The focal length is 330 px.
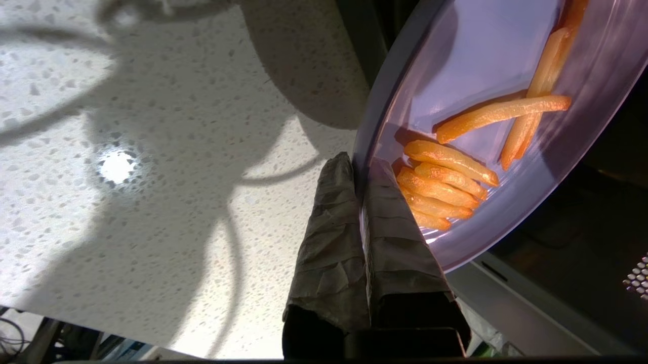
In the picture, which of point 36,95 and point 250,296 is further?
point 250,296

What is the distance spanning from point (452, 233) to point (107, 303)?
22.9 centimetres

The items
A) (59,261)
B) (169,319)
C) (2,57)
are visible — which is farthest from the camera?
(169,319)

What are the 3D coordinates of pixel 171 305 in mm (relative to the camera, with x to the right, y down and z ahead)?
(-114, 89, 241)

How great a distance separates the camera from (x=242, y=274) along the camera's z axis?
267 millimetres

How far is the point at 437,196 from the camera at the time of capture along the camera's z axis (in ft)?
0.556

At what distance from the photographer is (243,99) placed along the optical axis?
19.9cm

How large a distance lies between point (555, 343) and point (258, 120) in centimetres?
25.1

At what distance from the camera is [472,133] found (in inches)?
6.70

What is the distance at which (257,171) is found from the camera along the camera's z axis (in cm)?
22.9

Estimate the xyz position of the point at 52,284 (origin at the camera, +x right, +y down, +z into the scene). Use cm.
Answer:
(-15.6, 5.7, 18.6)

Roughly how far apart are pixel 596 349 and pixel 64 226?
316 millimetres

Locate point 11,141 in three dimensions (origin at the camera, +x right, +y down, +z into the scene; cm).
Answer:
(-14.1, -2.0, 14.6)

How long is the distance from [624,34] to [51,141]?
0.944ft

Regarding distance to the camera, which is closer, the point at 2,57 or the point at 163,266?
the point at 2,57

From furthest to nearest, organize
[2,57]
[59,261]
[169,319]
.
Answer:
1. [169,319]
2. [59,261]
3. [2,57]

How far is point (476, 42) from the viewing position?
132 mm

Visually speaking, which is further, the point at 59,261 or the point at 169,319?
the point at 169,319

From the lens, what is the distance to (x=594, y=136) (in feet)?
0.642

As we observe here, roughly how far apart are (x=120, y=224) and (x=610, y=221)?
318mm

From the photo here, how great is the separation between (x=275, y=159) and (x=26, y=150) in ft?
0.435

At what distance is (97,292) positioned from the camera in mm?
204

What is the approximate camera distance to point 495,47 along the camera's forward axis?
13.9 centimetres
